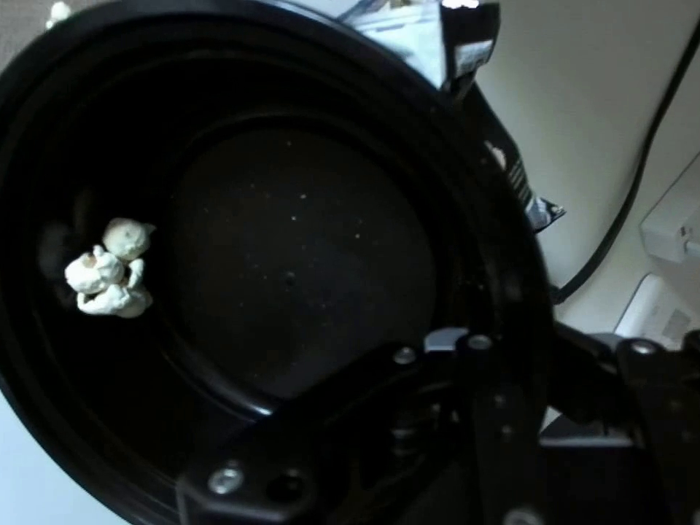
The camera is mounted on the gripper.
From the lens, pixel [488, 349] is about 121 mm away.
From the lens, pixel [513, 73] is about 334 mm away.
The depth of pixel [648, 200] is 466 mm.
Measured from the camera, the closer of pixel [644, 433] and pixel [55, 267] is pixel [644, 433].
From where the picture was taken, pixel [255, 332] is about 204 mm away.
Pixel [253, 410] sits 214 mm from the camera.
